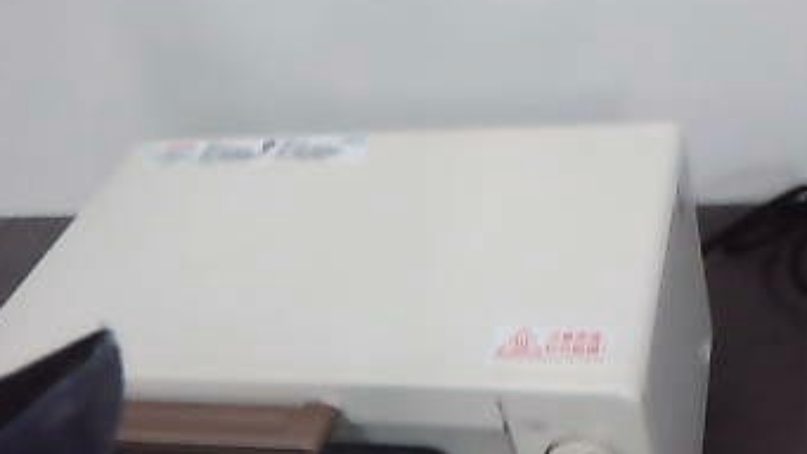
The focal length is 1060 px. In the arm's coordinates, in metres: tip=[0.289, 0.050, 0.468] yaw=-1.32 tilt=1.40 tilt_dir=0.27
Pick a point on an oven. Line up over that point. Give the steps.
Oven: at (391, 254)
Going straight down, the gripper lands: below the image
Offset right in the image ≈ -0.089 m
Offset up in the image ≈ 0.350 m
Image right, in the arm's axes = (cos(yaw), sin(yaw)) = (cos(-1.32), sin(-1.32)) = (0.248, -0.969)
Image up, in the arm's axes = (-sin(yaw), cos(yaw)) = (0.969, 0.248)
Move = offset right · image right + offset up · image up = -0.089 · (0.248, -0.969) + 0.350 · (0.969, 0.248) = (0.317, 0.173) m
New position = tip + move = (0.289, 0.050) + (0.317, 0.173) = (0.606, 0.223) m
Length of the move = √(0.317² + 0.173²) = 0.361 m
Lined up to begin with (within 0.02 m)? 0.361 ≥ 0.02, so no
